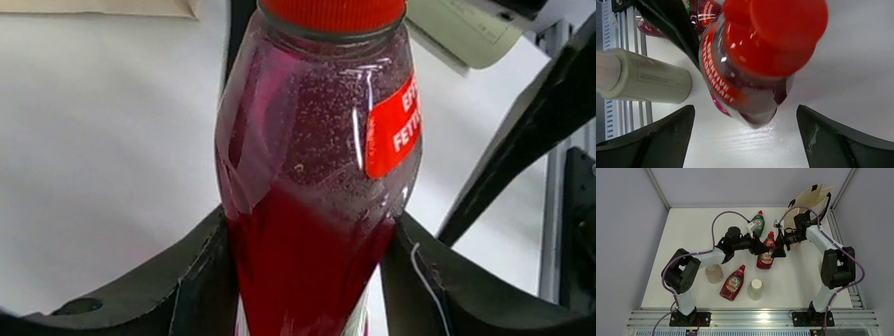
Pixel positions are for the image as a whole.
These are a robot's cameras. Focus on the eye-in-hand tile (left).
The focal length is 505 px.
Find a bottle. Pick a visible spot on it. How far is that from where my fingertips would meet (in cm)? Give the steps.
Where the fingertips would meet: at (315, 215), depth ≈ 14.9 cm
Bottle: at (318, 159), depth ≈ 10.5 cm
Forward = object depth - fingertip depth = 10.5 - 14.9 = -4.4 cm
Right of the fingertips ≈ 0.1 cm
Down from the fingertips ≈ -1.7 cm
Distance = sqrt(forward^2 + right^2 + down^2) = sqrt((-4.4)^2 + 0.1^2 + (-1.7)^2) = 4.7 cm
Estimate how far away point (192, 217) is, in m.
0.287
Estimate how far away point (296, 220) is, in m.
0.112
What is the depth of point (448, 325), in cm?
7.5
